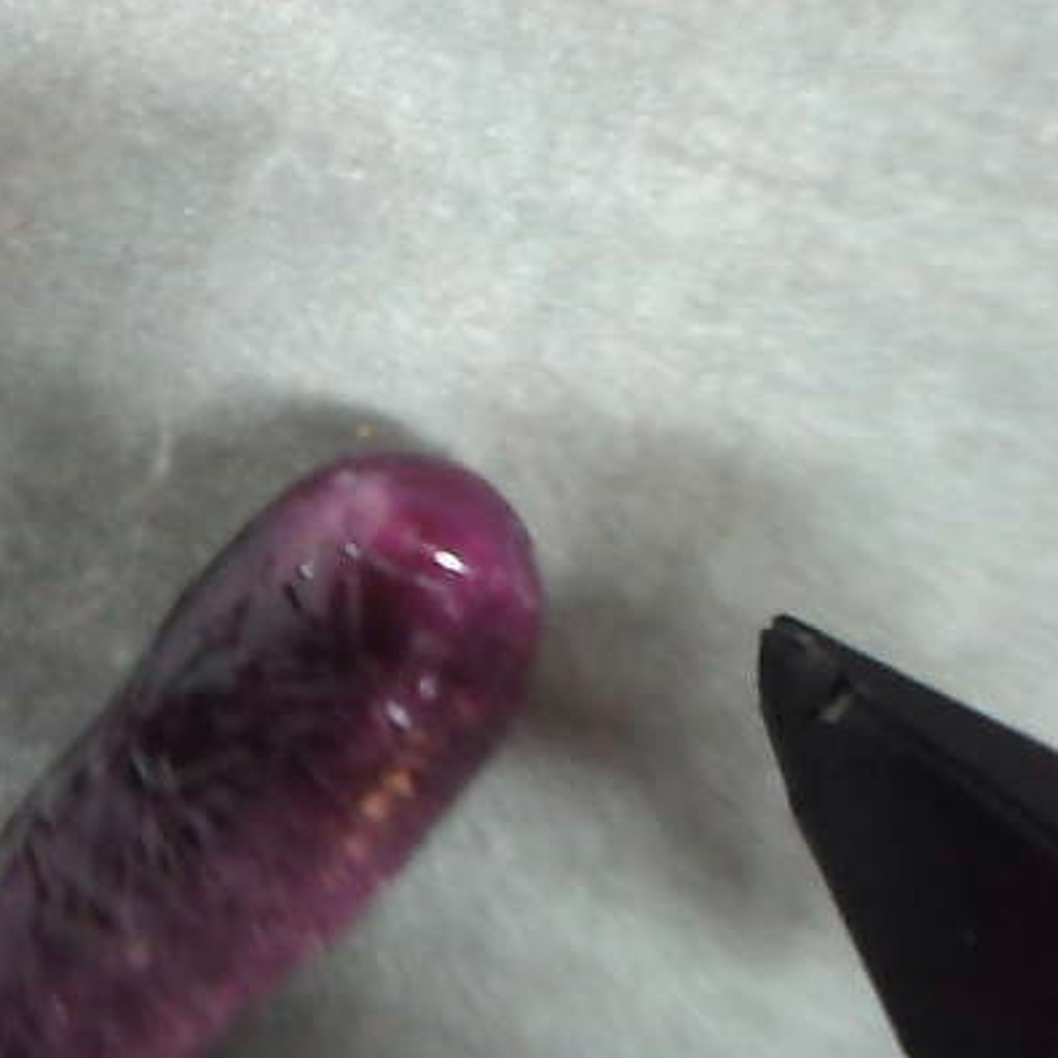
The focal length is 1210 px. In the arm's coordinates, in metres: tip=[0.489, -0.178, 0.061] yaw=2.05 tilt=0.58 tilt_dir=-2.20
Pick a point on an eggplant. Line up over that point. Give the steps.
Eggplant: at (282, 818)
Where the gripper would land: (386, 657)
Error right in the picture ≈ -0.014 m
Error up in the picture ≈ -0.019 m
Picture right, in the arm's axes = (cos(yaw), sin(yaw)) = (cos(2.05), sin(2.05)) = (-0.461, 0.887)
Picture up, in the arm's axes = (-sin(yaw), cos(yaw)) = (-0.887, -0.461)
Move = error right × picture right + error up × picture up = -0.014 × (-0.461, 0.887) + (-0.019) × (-0.887, -0.461) = (0.023, -0.004) m
Target = tip + move = (0.489, -0.178) + (0.023, -0.004) = (0.512, -0.182) m
Length of the move = √(0.023² + (-0.004)²) = 0.023 m
Already lined up (within 0.02 m)? 0.023 ≥ 0.02, so no
